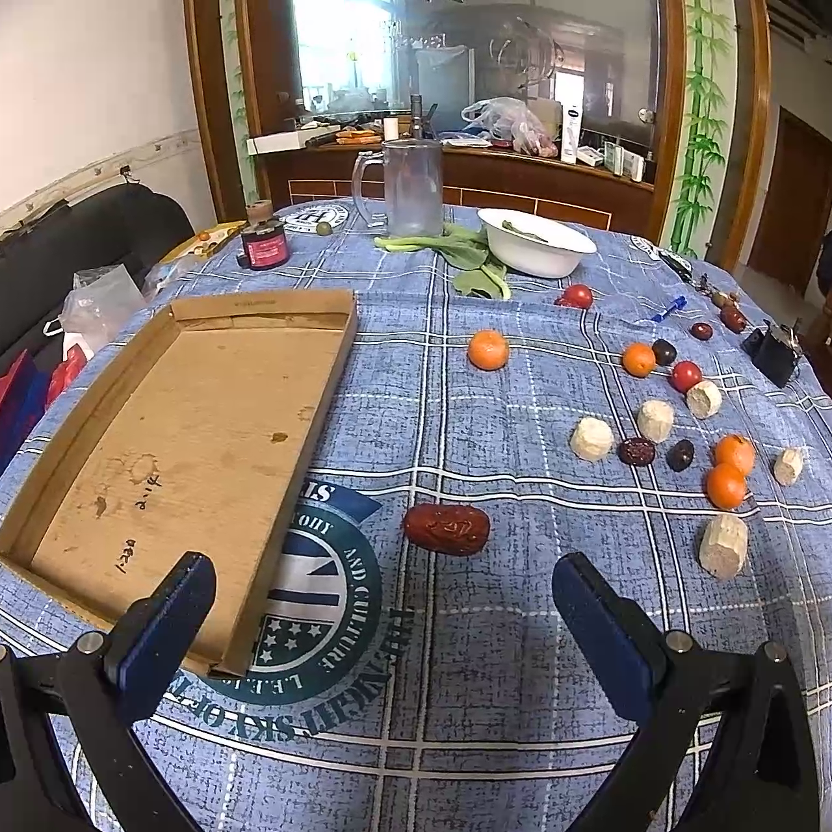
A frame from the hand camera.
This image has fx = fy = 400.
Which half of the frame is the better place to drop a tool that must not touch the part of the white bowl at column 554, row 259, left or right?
Left

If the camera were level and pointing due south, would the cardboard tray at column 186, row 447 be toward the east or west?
East

